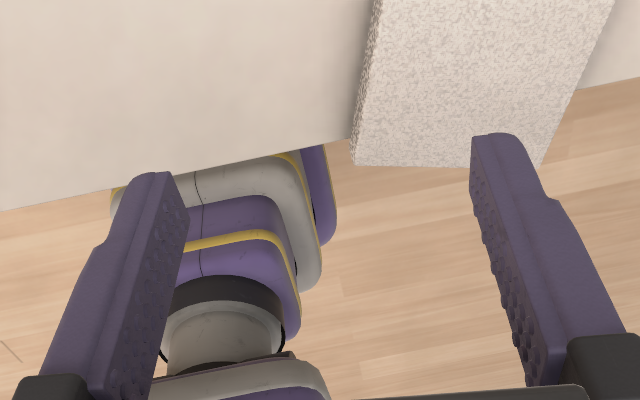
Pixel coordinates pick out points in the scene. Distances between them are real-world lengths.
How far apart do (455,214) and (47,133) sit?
126.6 cm

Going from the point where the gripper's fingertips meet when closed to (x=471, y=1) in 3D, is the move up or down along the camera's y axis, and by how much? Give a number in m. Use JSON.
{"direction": "up", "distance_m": 0.092}

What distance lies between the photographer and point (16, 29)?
269mm

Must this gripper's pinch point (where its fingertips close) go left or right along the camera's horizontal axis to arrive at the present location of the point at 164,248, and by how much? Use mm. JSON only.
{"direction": "left", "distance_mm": 34}

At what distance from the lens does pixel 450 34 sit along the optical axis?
0.276 metres

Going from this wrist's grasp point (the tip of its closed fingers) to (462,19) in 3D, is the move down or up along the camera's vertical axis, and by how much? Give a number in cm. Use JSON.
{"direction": "up", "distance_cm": 8.5}

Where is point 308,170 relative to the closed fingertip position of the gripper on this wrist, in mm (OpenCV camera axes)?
(-14, -31, 527)

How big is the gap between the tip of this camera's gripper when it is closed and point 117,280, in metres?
0.051

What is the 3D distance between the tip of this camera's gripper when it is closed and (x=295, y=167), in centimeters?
43.5

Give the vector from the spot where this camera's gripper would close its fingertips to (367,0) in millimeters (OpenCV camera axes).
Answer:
(24, -98, 150)

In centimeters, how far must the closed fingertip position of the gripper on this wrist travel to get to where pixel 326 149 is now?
114.9

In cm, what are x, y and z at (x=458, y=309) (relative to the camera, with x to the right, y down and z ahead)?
(44.2, 34.9, 174.1)

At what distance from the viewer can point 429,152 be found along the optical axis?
323mm

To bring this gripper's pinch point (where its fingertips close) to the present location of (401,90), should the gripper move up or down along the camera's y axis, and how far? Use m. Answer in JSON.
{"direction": "up", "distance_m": 0.054}

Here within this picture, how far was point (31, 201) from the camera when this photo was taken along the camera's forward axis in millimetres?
338

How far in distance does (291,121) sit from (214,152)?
0.167 feet

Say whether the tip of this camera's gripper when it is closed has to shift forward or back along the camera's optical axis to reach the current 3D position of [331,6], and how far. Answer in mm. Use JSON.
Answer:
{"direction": "forward", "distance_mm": 150}

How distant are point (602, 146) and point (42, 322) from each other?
158.3 cm

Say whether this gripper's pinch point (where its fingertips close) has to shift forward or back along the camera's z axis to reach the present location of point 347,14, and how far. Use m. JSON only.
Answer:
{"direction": "forward", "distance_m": 0.153}

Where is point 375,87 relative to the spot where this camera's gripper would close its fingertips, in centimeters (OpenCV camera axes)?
(2.9, -5.5, 16.0)
